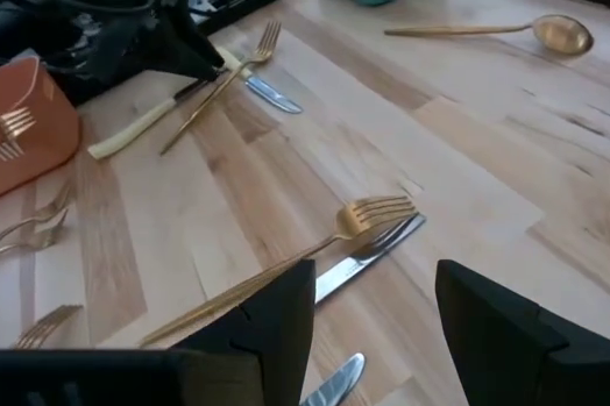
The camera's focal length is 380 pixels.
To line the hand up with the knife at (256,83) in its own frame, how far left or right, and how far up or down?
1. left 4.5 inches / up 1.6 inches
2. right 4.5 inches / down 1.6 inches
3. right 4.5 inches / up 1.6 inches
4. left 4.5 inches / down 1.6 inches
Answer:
1.
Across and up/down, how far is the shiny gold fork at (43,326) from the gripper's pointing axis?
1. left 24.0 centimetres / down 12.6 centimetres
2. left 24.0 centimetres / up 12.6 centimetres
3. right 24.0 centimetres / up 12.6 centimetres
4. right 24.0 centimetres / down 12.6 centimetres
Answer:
1.
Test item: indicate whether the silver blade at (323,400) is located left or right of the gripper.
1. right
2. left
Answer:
2.
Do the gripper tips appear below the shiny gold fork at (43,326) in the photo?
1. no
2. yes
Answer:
1.
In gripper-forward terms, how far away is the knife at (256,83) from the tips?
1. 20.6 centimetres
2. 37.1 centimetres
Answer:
2.
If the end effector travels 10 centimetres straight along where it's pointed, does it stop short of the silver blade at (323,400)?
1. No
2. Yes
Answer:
1.
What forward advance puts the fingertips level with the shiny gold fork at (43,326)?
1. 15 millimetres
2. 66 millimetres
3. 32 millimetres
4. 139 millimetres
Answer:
4.
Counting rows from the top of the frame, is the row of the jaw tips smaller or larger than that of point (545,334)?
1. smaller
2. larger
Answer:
1.
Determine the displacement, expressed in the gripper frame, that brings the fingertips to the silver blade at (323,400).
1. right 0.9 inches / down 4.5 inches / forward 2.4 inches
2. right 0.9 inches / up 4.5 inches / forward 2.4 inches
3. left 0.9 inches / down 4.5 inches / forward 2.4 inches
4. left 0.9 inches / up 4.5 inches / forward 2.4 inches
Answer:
3.
